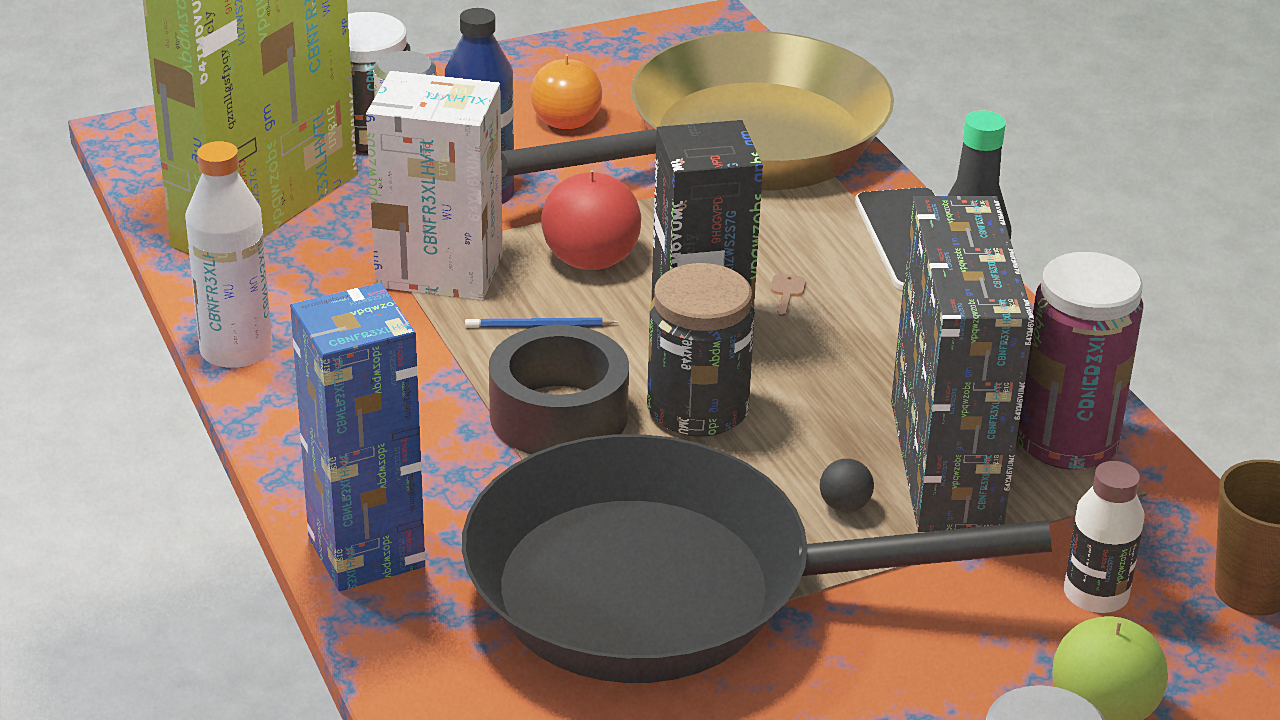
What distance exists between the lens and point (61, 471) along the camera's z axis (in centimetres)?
316.2

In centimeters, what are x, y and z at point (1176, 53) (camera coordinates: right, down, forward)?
(95.3, -54.4, 418.8)

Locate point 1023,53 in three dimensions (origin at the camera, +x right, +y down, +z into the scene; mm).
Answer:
(679, -543, 4175)

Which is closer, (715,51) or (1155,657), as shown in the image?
(1155,657)

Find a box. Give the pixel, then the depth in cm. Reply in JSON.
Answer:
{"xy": [960, 362], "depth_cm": 163.0}

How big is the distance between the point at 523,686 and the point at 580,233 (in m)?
0.483

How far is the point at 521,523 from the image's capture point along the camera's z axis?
169.9 cm

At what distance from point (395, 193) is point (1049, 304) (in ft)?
1.762

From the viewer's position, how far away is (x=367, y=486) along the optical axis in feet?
5.296

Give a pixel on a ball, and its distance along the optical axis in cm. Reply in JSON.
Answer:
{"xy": [846, 485], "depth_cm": 171.1}

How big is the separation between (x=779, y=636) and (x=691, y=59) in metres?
0.768

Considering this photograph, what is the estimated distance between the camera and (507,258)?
6.568 feet

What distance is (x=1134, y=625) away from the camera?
154.9 cm

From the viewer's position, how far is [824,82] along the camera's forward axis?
7.321 ft

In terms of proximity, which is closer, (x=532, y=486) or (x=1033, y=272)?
(x=532, y=486)

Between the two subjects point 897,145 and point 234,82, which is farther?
point 897,145

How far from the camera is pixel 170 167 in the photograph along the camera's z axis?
76.97 inches

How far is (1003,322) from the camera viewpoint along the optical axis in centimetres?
161.2

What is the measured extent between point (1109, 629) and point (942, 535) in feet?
0.456
